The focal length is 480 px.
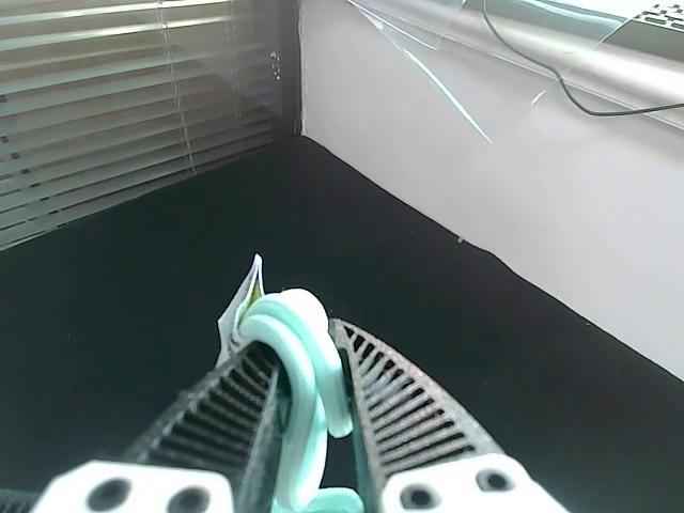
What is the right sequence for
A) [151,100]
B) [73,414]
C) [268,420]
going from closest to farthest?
[268,420] → [73,414] → [151,100]

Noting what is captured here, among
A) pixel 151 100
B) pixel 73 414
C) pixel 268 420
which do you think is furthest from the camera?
pixel 151 100

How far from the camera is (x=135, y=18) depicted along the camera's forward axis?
54.7 cm

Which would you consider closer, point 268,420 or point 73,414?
point 268,420

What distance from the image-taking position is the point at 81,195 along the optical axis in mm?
625

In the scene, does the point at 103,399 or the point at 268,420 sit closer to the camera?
the point at 268,420

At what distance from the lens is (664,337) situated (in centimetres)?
47.3

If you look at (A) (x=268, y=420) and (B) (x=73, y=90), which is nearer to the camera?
(A) (x=268, y=420)

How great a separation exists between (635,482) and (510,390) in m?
0.124

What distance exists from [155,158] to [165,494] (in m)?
0.647

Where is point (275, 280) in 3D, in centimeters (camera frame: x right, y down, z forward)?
(-7.7, 3.8, 58.6)

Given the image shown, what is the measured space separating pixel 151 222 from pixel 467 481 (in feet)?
2.121

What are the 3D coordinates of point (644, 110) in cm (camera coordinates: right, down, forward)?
(23.8, -10.8, 37.9)

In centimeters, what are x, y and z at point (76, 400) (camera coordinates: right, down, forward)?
(-24.4, 14.0, 45.3)

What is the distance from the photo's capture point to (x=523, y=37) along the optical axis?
425 millimetres

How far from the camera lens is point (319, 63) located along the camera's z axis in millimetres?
658

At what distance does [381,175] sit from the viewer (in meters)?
0.677

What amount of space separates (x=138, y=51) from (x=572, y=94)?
0.469 metres

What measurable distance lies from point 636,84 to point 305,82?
0.444 metres

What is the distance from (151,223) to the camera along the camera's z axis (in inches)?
25.85

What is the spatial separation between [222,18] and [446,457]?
2.086 ft

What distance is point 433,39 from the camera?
501mm

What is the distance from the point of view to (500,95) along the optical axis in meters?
0.471
